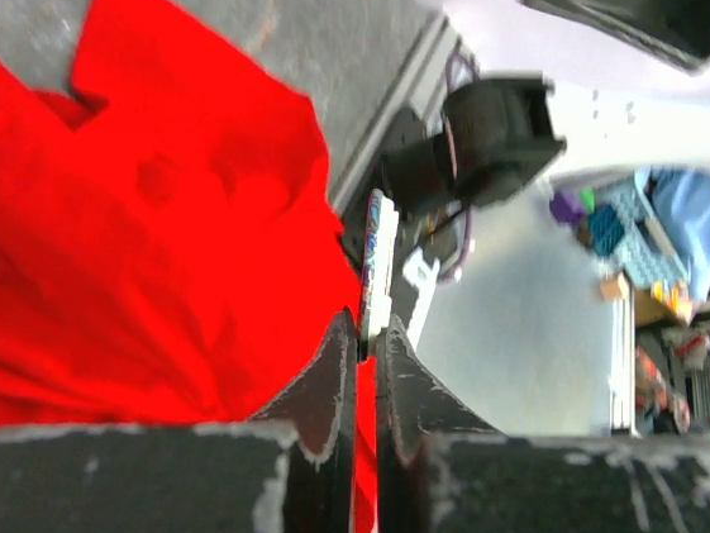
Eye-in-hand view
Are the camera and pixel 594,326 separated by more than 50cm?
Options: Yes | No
Yes

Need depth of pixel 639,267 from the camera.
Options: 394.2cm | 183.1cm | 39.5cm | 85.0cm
85.0cm

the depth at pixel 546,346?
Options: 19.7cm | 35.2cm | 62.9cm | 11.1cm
62.9cm

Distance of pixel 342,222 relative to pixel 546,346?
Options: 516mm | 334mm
334mm

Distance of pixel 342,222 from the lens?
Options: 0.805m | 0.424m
0.424m

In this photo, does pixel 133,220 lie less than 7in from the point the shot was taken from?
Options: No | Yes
No

